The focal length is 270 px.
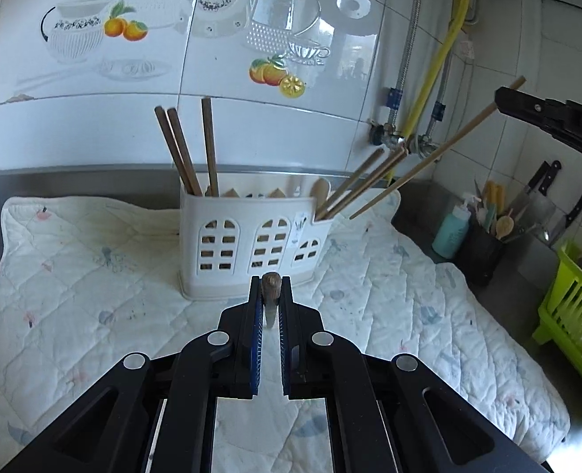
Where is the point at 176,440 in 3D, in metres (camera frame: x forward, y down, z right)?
(0.041, 0.043, -0.022)

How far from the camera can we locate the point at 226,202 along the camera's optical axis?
262 millimetres

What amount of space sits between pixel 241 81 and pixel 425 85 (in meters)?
0.37

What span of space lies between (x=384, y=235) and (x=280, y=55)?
42.4cm

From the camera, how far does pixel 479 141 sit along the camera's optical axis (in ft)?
1.78

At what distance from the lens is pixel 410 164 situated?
1.997 ft

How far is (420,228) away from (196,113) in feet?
2.04

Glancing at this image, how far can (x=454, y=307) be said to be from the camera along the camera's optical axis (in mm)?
406

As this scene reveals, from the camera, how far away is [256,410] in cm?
22.1

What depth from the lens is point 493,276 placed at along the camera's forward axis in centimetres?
54.8

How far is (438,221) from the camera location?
66.7cm

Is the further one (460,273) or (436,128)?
(436,128)

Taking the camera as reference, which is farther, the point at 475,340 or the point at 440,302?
the point at 440,302

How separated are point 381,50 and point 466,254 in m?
0.48

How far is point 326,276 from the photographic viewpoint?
42.6 cm

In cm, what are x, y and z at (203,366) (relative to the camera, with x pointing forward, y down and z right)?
(6.6, 3.6, -2.3)
